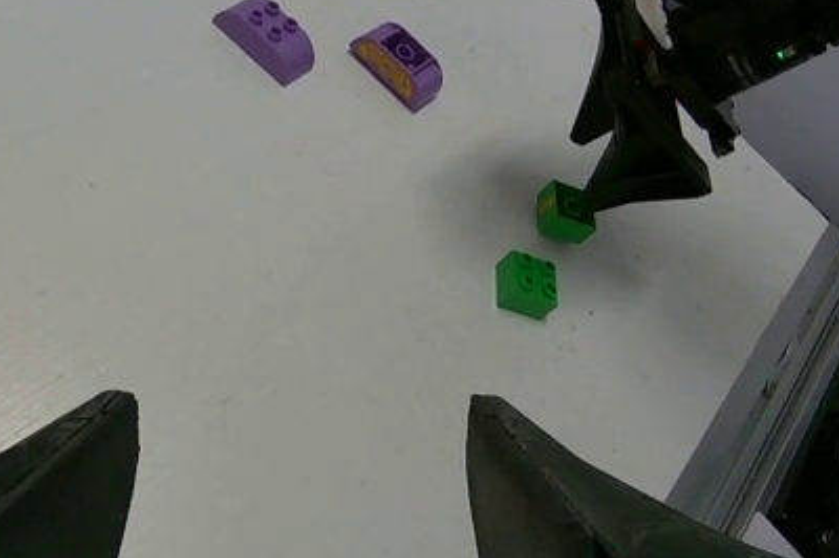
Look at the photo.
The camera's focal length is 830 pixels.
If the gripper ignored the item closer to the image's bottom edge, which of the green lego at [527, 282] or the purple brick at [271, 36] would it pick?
the purple brick
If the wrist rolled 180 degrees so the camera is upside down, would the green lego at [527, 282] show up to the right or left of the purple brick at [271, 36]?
left
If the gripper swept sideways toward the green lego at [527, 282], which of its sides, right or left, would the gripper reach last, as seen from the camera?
right
